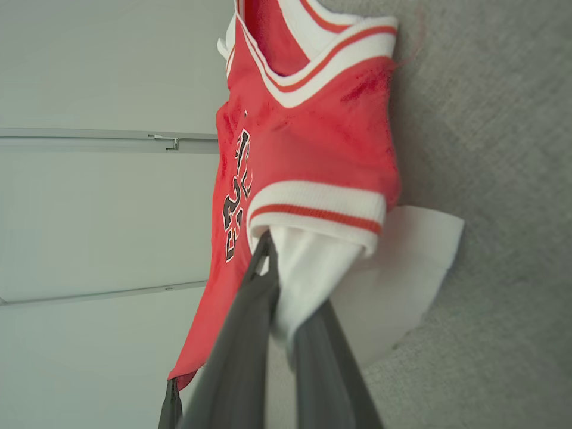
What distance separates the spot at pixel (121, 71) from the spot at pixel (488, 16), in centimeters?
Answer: They're about 69.8 cm apart.
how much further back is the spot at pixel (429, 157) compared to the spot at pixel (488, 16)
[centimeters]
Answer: The spot at pixel (429, 157) is 2.2 cm farther back.
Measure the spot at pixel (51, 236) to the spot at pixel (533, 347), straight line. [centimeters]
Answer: Just about 115.4 cm.
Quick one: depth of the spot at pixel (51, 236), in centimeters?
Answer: I'd estimate 89.1 cm.
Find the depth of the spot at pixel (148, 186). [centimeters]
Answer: Approximately 86.4 cm.
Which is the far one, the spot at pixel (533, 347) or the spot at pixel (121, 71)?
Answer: It's the spot at pixel (121, 71).
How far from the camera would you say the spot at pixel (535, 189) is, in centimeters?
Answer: It's 7.9 cm away.
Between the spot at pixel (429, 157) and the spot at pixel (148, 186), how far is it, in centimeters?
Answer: Around 89.3 cm.
